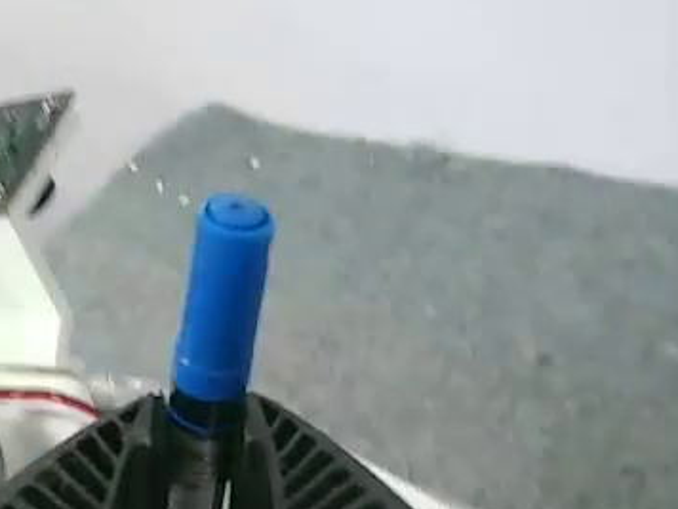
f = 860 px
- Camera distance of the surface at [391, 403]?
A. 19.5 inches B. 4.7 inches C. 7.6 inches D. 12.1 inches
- A. 19.5 inches
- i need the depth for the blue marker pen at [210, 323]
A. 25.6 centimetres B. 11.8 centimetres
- B. 11.8 centimetres
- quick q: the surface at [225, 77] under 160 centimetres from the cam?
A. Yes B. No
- A. Yes
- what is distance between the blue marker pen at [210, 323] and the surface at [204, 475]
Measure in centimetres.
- 2.5 centimetres
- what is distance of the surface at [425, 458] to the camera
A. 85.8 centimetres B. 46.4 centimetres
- B. 46.4 centimetres
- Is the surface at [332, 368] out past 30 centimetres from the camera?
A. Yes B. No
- A. Yes
